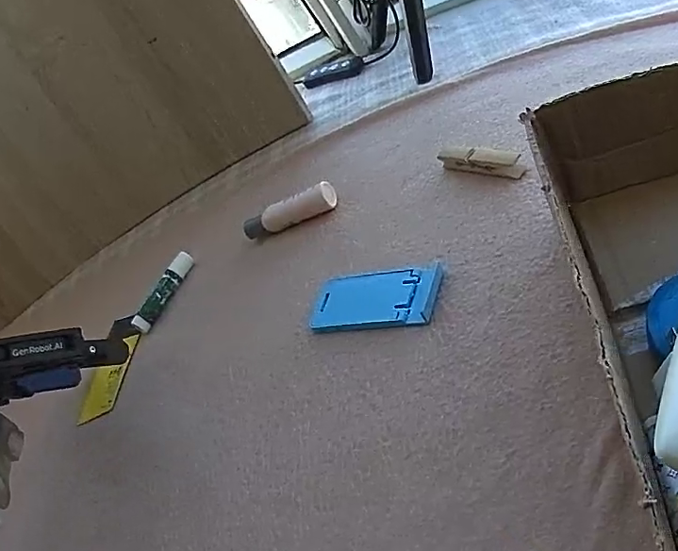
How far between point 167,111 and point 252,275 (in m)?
0.24

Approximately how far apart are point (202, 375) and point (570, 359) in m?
0.23

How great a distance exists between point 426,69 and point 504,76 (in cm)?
7.9

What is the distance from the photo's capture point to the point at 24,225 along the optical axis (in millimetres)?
627

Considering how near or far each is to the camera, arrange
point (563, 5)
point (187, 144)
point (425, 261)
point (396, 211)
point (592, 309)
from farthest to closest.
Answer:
point (187, 144) → point (563, 5) → point (396, 211) → point (425, 261) → point (592, 309)

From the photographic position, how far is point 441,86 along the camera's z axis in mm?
452

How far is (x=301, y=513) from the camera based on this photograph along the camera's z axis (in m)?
0.26

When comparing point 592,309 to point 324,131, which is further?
point 324,131

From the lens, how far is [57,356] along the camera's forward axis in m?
0.34

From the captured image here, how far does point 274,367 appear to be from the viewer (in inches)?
13.25

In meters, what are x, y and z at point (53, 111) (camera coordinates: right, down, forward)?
(-0.300, -0.187, 0.546)

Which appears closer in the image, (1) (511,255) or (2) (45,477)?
(1) (511,255)

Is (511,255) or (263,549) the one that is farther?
(511,255)

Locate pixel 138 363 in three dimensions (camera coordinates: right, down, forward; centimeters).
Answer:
(-15.8, 6.1, 43.3)

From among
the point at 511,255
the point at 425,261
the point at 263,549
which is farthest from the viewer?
the point at 425,261

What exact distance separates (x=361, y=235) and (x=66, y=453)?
0.946ft

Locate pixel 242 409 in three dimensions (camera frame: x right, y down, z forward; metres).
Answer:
(-0.057, 0.075, 0.329)

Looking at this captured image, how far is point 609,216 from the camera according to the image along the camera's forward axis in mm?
271

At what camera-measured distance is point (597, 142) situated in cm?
26.7

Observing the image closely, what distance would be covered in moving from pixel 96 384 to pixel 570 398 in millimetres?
378

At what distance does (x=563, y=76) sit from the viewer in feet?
1.26

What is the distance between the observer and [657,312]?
20.8cm

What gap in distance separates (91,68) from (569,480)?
54.7 centimetres
